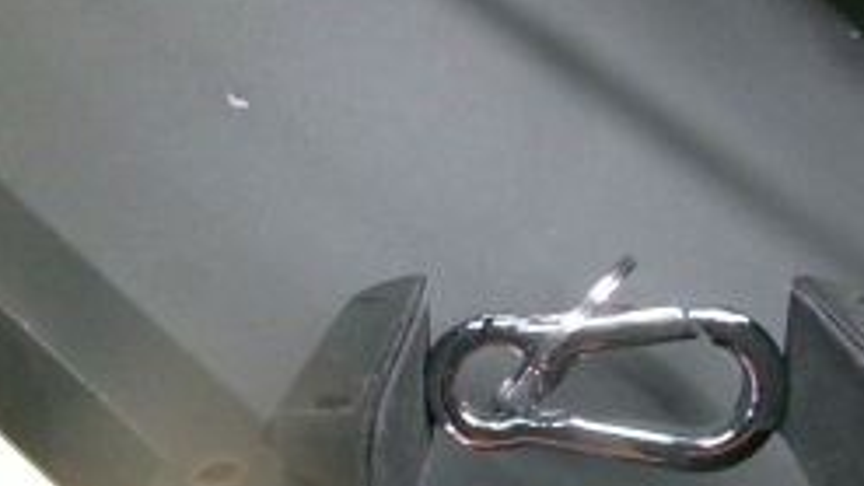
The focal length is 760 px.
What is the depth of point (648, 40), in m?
0.147
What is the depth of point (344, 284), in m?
0.139
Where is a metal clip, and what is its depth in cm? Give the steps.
Pixel: (554, 337)
Edge pixels: (441, 339), (785, 378)
Size in pixels = √((785 − 441)² + (378 − 339)²) = 346 px
True size ≈ 4.4 cm
Distance = focal length × true size ÷ size in pixels = 760 × 4.4 ÷ 346 = 9.7 cm
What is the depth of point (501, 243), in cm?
14.2
